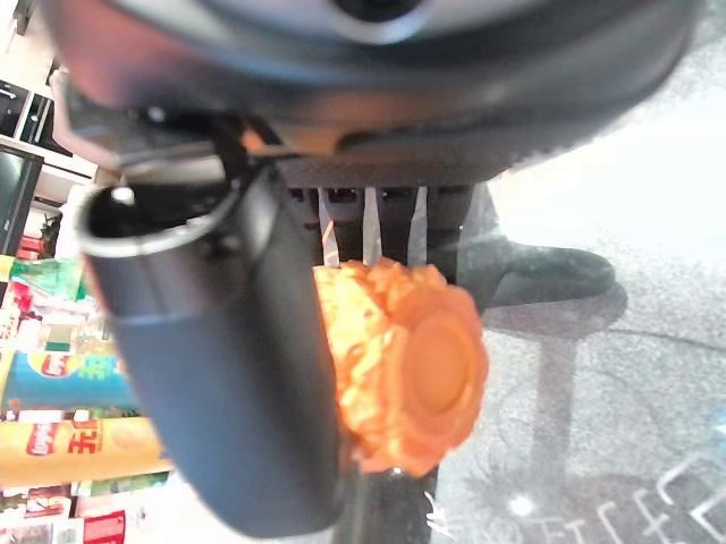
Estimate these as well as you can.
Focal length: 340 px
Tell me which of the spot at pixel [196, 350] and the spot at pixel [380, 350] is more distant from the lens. spot at pixel [380, 350]
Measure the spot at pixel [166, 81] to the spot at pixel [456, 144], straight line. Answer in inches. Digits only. 1.8
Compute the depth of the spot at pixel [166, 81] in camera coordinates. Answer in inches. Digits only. 1.7
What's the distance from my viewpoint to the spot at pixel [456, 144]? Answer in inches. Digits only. 2.4
